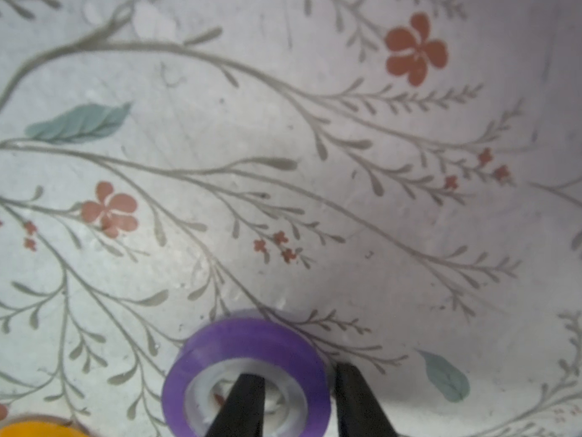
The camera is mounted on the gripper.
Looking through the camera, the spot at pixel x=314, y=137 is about 74 millimeters away.
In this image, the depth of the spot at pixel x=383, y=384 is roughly 97 millimeters.
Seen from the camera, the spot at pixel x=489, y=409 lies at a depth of 99 millimeters.
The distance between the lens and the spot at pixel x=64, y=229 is 84 millimeters.
